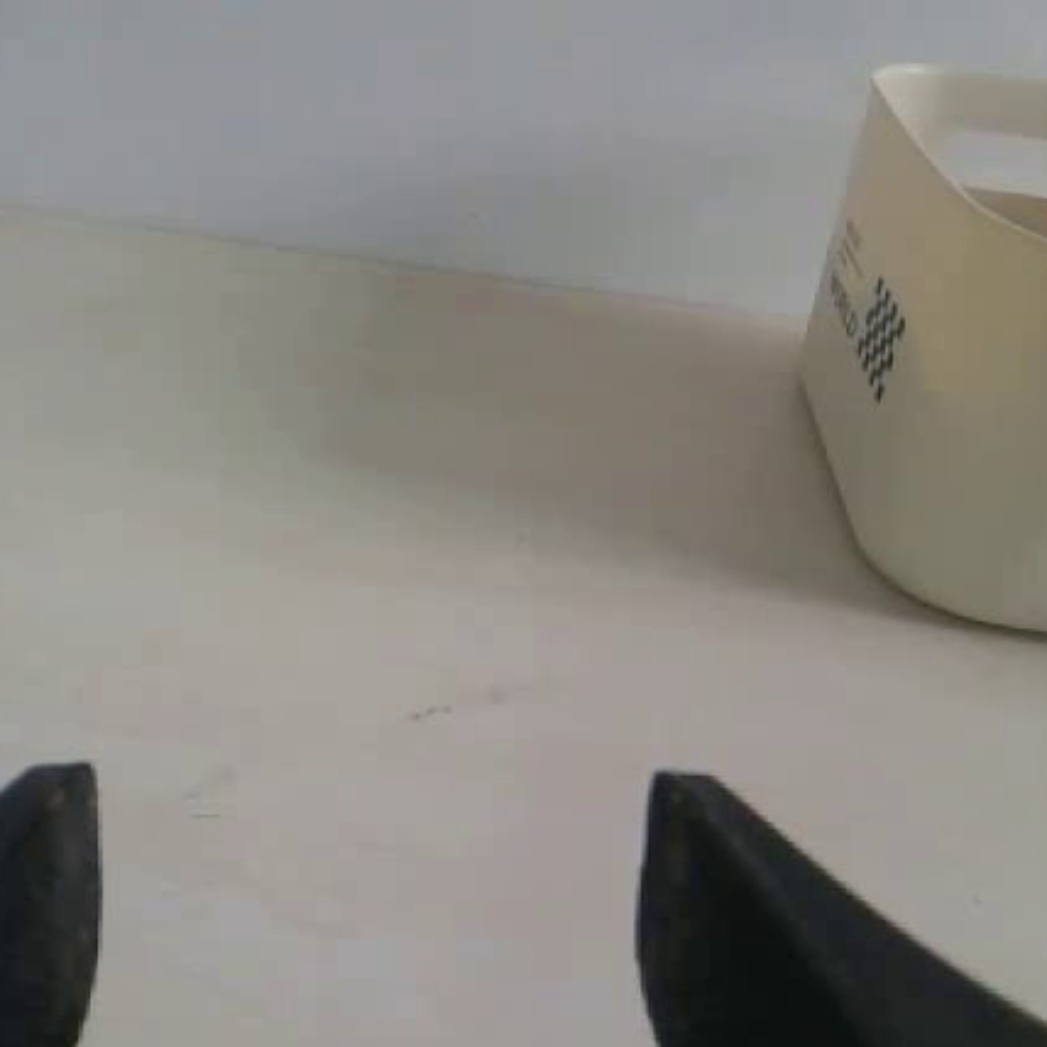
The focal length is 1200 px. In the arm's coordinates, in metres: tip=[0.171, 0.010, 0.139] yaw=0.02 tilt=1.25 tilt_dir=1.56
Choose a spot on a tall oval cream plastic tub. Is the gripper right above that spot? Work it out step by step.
Tall oval cream plastic tub: pixel (1028, 419)
Spot straight below the gripper: below the picture
Gap right in the picture ~ 0.219 m
Gap up in the picture ~ 0.255 m
Picture right, in the arm's axes = (cos(yaw), sin(yaw)) = (cos(0.02), sin(0.02)) = (1.000, 0.020)
Picture up, in the arm's axes = (-sin(yaw), cos(yaw)) = (-0.020, 1.000)
Move = gap right * picture right + gap up * picture up = 0.219 * (1.000, 0.020) + 0.255 * (-0.020, 1.000) = (0.214, 0.259) m
Goal = tip + move = (0.171, 0.010) + (0.214, 0.259) = (0.385, 0.269) m
Length of the move = sqrt(0.214**2 + 0.259**2) = 0.336 m
Lined up (within 0.02 m)? 0.336 >= 0.02, so no
